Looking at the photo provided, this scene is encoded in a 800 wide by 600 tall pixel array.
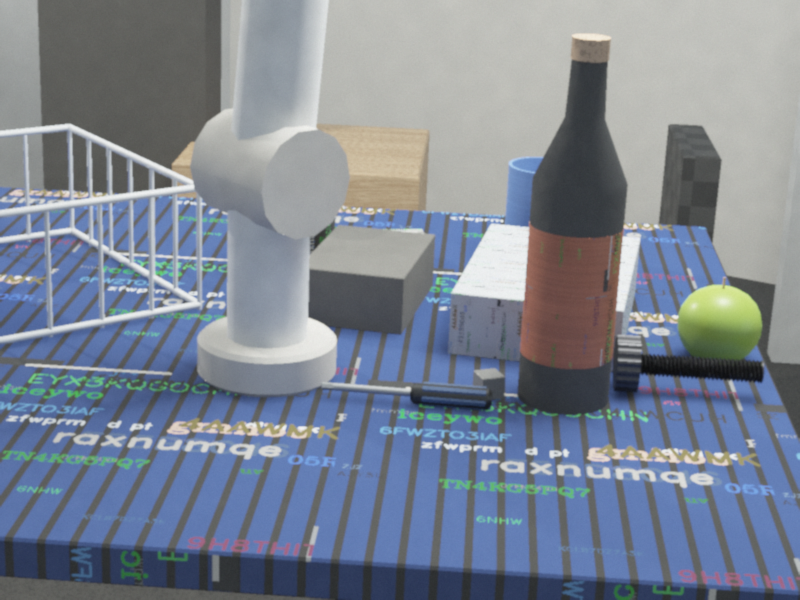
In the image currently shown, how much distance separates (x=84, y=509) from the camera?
41.85 inches

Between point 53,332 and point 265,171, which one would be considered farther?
point 53,332

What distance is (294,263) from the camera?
1.260 metres

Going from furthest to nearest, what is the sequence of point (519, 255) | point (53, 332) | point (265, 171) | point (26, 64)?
point (26, 64) → point (519, 255) → point (53, 332) → point (265, 171)

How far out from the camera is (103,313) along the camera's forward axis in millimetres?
1401

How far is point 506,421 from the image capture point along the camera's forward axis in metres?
1.238

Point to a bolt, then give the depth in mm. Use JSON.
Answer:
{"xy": [679, 367], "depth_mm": 1296}

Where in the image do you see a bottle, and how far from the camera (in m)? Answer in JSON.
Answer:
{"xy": [574, 249], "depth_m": 1.211}

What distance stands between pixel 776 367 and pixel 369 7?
5.812 feet

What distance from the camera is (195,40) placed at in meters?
3.049

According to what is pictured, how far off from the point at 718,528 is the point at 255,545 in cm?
32.2

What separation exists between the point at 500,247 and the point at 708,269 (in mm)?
280

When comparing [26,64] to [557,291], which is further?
[26,64]

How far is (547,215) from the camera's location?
3.981 feet

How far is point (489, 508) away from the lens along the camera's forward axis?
1090 millimetres

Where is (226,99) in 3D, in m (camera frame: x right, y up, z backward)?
(-0.567, 0.655, -5.046)

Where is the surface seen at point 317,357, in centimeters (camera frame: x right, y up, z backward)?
(-6.8, -4.7, -127.2)

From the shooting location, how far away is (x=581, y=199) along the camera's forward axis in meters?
1.198

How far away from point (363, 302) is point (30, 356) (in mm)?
301
